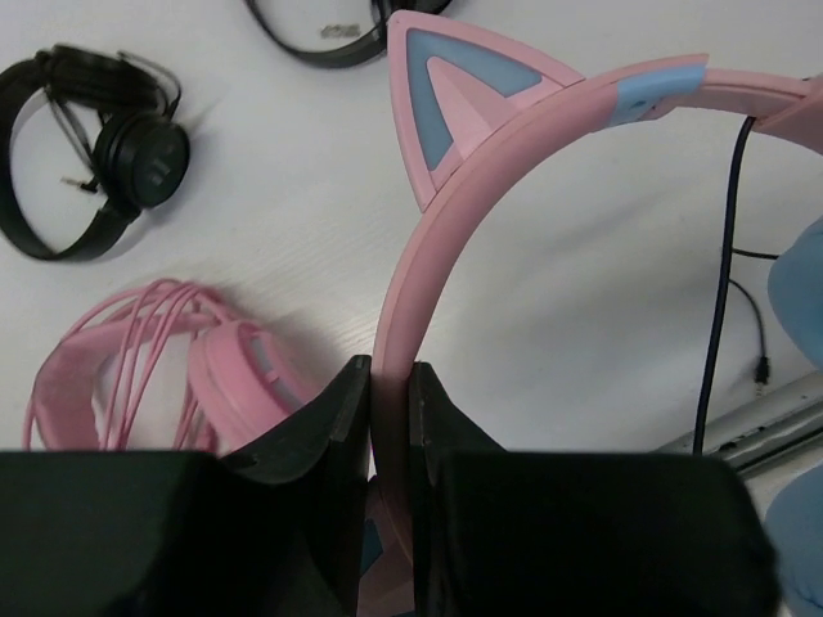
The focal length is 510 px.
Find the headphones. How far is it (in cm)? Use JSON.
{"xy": [135, 161], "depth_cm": 33.4}
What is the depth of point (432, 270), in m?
0.13
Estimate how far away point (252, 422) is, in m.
0.28
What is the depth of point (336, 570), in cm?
8.0
